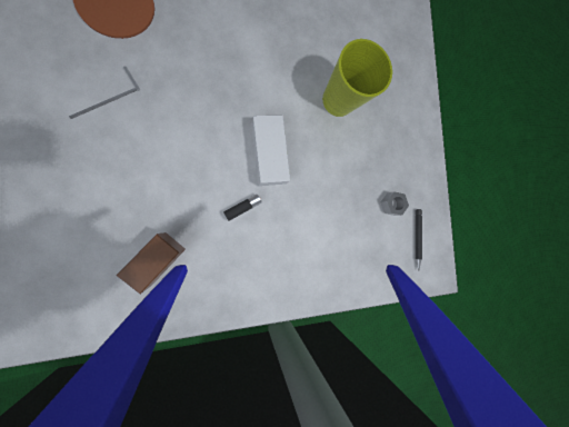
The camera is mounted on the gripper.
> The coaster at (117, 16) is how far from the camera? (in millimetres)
304
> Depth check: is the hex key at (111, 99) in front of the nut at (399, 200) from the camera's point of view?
Yes
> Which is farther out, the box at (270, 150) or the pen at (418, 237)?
pen
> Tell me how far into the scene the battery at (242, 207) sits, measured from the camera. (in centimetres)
31.5
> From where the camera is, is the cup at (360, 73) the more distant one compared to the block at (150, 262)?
Yes
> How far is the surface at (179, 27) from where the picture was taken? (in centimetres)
32.2
